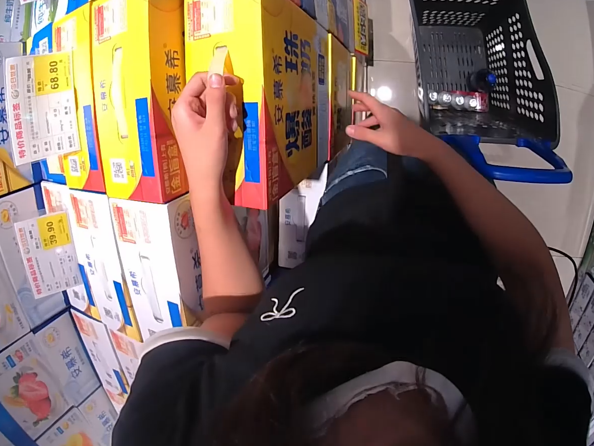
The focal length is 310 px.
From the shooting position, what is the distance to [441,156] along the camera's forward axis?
346 mm

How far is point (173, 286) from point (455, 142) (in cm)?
60.7

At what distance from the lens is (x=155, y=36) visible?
0.26 meters

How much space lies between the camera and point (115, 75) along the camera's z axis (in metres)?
0.28

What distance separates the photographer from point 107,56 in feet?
0.91

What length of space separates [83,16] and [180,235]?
0.33m

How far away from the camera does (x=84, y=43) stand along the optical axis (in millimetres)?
278

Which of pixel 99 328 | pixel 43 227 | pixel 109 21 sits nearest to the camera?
pixel 109 21

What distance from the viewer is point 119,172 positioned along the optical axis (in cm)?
33.5

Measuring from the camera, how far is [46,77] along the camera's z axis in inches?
10.81

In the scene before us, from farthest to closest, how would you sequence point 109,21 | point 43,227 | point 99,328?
point 99,328
point 43,227
point 109,21

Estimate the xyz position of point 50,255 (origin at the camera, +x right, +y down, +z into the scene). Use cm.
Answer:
(-40.4, 6.5, 39.4)

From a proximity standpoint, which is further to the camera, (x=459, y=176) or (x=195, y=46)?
(x=459, y=176)

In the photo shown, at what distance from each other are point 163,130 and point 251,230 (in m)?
0.30

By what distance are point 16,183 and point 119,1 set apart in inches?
14.16

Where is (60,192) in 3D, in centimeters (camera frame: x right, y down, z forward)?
(-38.3, -4.3, 39.7)

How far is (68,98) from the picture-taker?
0.31 m

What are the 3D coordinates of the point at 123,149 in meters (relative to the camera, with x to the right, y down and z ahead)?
(-0.206, -0.086, 0.321)

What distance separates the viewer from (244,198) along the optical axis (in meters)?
0.36

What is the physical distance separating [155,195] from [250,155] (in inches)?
4.71

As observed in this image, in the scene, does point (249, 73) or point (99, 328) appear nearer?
point (249, 73)

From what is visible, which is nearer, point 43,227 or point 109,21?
point 109,21

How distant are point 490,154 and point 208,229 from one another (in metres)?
1.21
